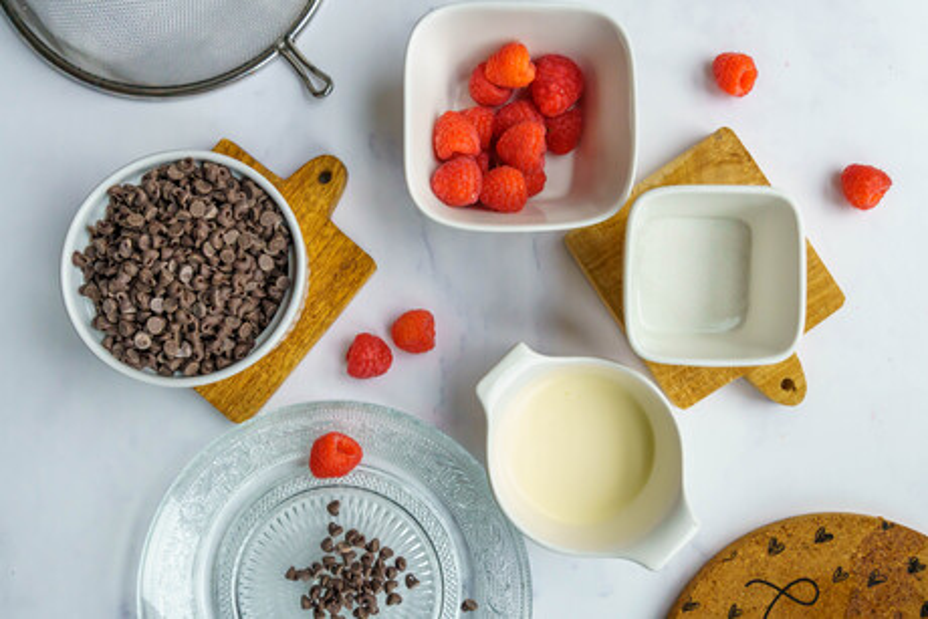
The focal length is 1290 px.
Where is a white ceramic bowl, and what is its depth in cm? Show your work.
Pixel: (87, 309)
Edge pixels: (61, 257), (307, 285)
Apparent size = √((307 − 61)² + (285 − 257)²) = 248 px
Actual size ≈ 11.6 cm
Distance = focal length × actual size ÷ apparent size = 1290 × 11.6 ÷ 248 = 60.3 cm
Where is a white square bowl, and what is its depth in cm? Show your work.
Pixel: (715, 275)
Edge pixels: (656, 190), (773, 361)
Apparent size = √((773 − 656)² + (361 − 190)²) = 207 px
Actual size ≈ 10.1 cm
Distance = focal length × actual size ÷ apparent size = 1290 × 10.1 ÷ 207 = 62.9 cm
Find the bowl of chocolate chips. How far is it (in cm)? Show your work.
Pixel: (184, 269)
Edge pixels: (65, 299), (301, 238)
Apparent size = √((301 − 65)² + (299 − 238)²) = 244 px
Actual size ≈ 11.5 cm
Distance = focal length × actual size ÷ apparent size = 1290 × 11.5 ÷ 244 = 60.8 cm
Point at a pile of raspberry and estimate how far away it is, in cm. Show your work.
Pixel: (509, 130)
Edge pixels: (452, 204), (563, 57)
Apparent size = √((563 − 452)² + (204 − 57)²) = 184 px
Actual size ≈ 8.8 cm
Distance = focal length × actual size ÷ apparent size = 1290 × 8.8 ÷ 184 = 61.7 cm
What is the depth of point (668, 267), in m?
0.63
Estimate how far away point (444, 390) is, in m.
0.65
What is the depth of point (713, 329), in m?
0.63
